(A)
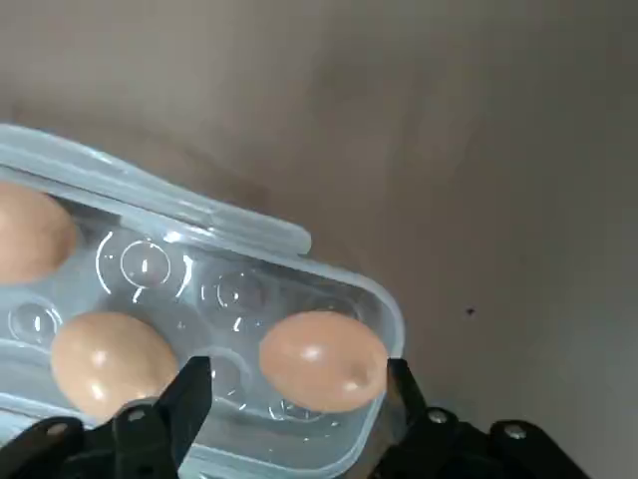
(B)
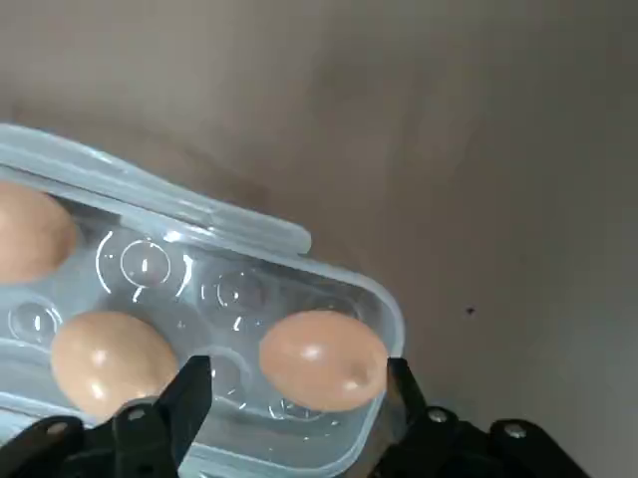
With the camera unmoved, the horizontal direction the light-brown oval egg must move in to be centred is right.
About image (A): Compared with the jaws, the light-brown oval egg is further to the left in the image.
